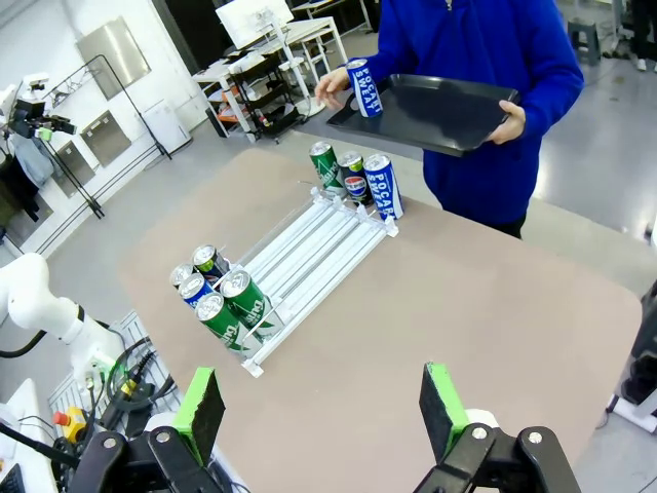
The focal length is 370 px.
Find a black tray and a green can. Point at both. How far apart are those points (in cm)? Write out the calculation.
Black tray: at (434, 113), depth: about 72.7 cm
Green can: at (322, 154), depth: about 75.1 cm
Difference across the image: about 25.2 cm
Depth difference = 75.1 - 72.7 = 2.4 cm
Total distance = sqrt(difference across the image^2 + depth difference^2) = sqrt(25.2^2 + 2.4^2) = 25.3 cm
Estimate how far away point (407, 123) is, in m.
0.748
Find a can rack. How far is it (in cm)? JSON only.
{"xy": [304, 257], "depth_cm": 74.1}
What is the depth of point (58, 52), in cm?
281.8
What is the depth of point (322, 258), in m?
0.726
